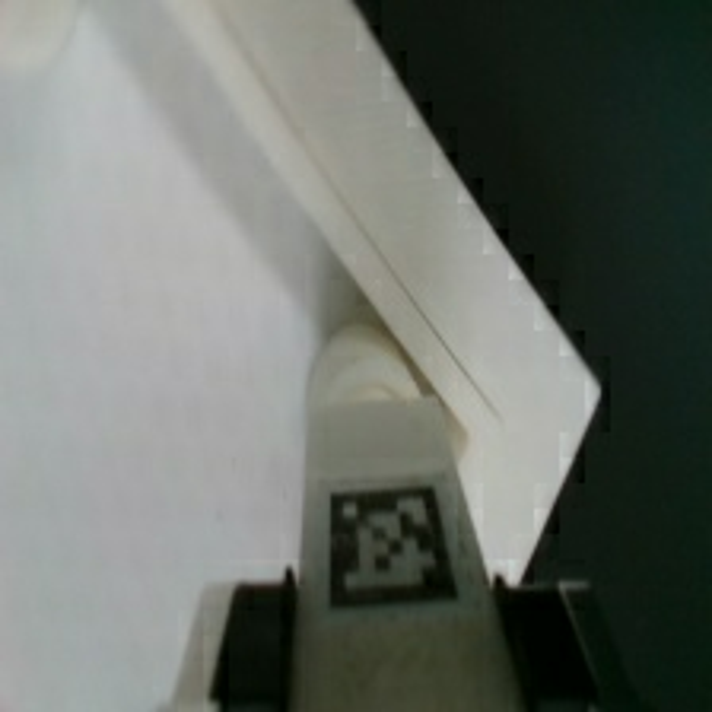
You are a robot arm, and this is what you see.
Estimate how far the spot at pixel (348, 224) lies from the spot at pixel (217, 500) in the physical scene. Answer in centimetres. 6.6 cm
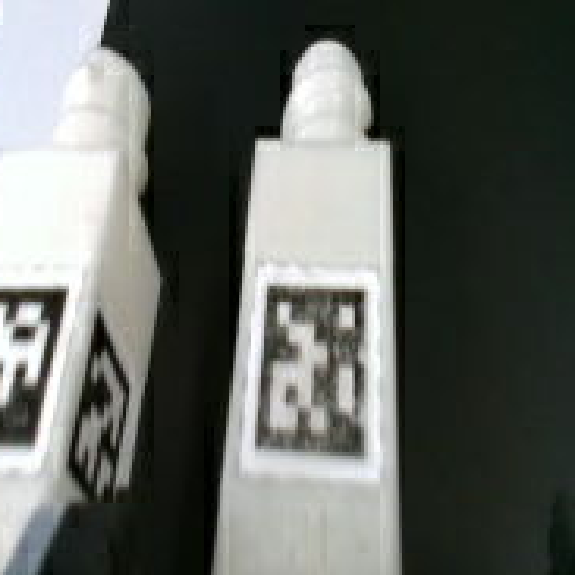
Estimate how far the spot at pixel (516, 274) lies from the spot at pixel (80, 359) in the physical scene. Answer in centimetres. 10.5 cm
